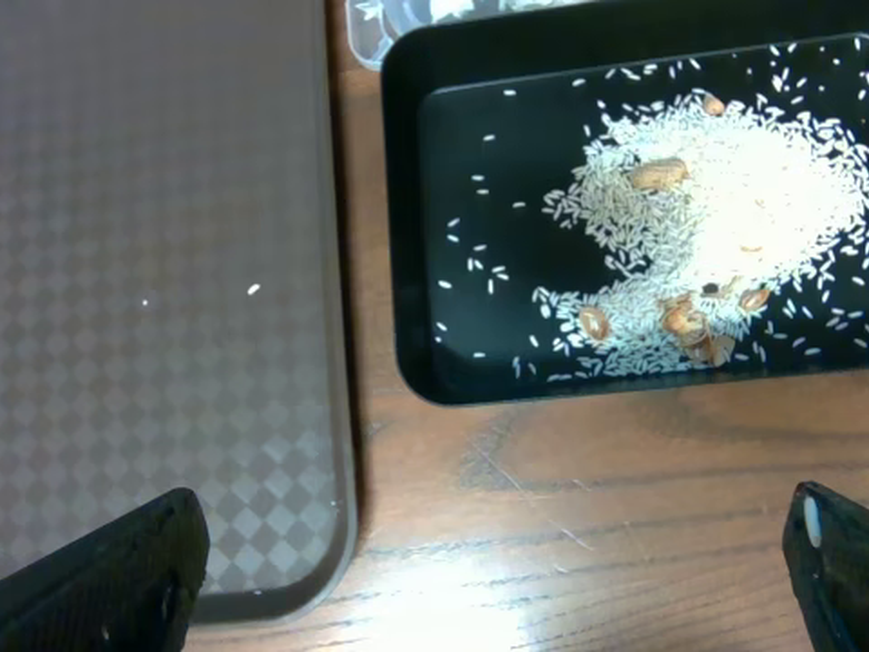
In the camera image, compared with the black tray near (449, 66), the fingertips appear lower.
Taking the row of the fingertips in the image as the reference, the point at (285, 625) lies below it.
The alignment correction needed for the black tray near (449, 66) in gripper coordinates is 1.9 cm to the left and 6.6 cm up.
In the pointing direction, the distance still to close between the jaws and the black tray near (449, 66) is 26.5 cm.
